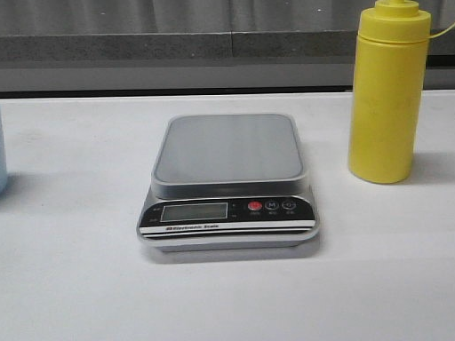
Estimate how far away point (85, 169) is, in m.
0.466
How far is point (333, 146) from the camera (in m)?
0.503
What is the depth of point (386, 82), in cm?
39.3
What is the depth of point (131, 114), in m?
0.595
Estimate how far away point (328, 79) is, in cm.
67.4
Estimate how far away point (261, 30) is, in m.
0.630
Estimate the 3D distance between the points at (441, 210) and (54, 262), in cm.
32.7
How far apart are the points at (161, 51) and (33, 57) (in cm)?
18.8
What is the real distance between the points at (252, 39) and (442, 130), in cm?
28.5
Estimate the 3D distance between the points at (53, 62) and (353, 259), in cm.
53.5
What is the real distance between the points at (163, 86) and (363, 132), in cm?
35.7
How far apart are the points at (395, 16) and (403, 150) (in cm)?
12.8
